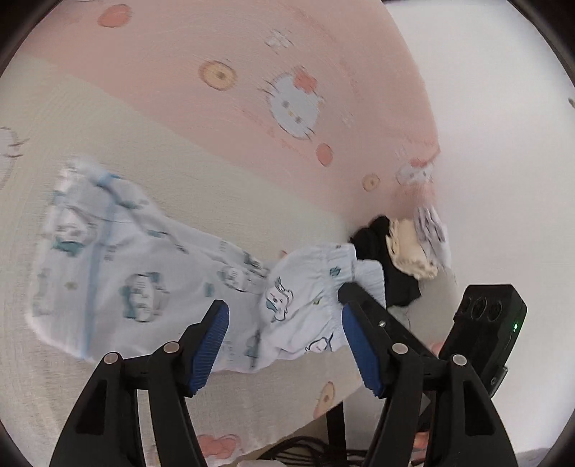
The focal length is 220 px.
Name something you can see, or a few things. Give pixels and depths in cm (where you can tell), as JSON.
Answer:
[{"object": "pale blue trousers", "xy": [151, 266]}, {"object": "gathered waistband", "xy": [334, 266]}, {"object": "black garment", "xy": [374, 237], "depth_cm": 49.3}, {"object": "bed sheet", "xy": [223, 47]}, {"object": "grey-patterned cloth", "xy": [429, 225], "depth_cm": 43.3}]

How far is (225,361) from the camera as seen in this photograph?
0.608 ft

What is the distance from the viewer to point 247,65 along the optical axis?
12.07 inches

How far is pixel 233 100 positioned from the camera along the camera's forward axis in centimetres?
32.5

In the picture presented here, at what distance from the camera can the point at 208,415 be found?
0.159m

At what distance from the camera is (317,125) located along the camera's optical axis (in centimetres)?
47.1

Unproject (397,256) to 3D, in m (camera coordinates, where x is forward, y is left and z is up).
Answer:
(0.465, -0.256, -0.030)

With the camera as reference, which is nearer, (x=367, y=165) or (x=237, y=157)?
(x=237, y=157)

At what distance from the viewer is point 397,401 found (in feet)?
0.160

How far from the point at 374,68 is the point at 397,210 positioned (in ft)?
1.588

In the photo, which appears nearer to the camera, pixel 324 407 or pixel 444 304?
pixel 324 407

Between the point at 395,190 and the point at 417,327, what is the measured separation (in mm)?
462

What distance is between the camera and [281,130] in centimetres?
41.5

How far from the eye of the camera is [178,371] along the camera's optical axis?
64 millimetres

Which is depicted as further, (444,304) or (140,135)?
(444,304)

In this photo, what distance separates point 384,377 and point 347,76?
22.45 inches

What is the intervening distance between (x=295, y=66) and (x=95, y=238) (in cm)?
45.2

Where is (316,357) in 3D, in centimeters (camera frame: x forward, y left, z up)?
(30.9, -4.6, -17.6)
